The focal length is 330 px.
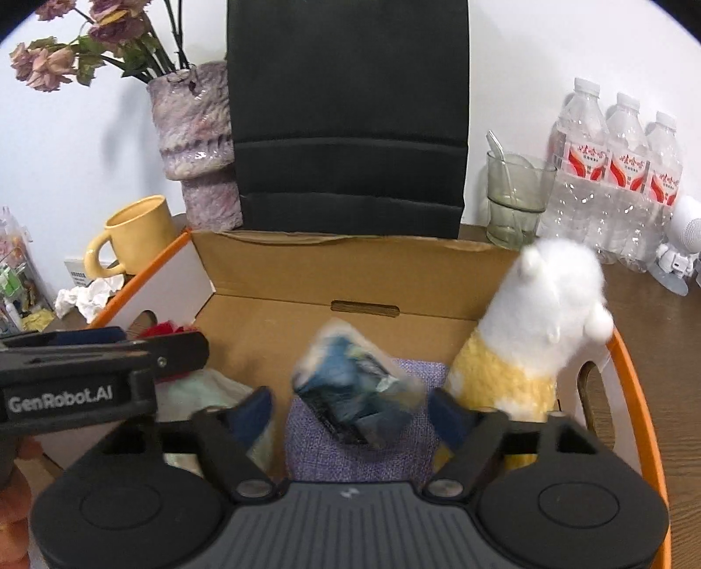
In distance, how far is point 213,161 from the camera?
350 millimetres

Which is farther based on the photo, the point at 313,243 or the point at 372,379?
the point at 313,243

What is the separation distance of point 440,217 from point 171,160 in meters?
0.342

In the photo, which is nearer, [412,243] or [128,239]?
[412,243]

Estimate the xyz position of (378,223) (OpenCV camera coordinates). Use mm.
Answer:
(29, -99, 341)

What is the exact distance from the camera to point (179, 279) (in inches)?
10.35

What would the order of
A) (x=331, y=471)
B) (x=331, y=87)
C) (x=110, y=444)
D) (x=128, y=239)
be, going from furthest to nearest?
(x=128, y=239)
(x=331, y=87)
(x=331, y=471)
(x=110, y=444)

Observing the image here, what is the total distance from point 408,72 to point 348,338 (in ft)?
0.821

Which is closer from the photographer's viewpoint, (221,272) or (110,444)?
(110,444)

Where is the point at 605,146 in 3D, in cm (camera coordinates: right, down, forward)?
(29.3, -19.6, 25.1)

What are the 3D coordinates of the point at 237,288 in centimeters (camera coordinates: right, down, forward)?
(-11.1, -2.7, 30.2)

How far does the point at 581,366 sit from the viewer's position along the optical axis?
175mm

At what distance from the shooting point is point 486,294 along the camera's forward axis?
0.812 feet

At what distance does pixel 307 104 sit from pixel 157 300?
0.237 meters

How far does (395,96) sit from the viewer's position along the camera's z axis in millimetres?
252

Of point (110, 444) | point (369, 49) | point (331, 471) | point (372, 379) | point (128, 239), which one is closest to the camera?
point (110, 444)

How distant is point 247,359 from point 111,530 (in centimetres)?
21.7

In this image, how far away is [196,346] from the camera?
0.134 meters

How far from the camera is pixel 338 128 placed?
28.9cm

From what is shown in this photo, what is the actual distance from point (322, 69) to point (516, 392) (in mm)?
319

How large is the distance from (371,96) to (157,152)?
1.527 feet

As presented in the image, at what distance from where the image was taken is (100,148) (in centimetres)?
50.5

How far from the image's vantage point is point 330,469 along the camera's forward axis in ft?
0.527
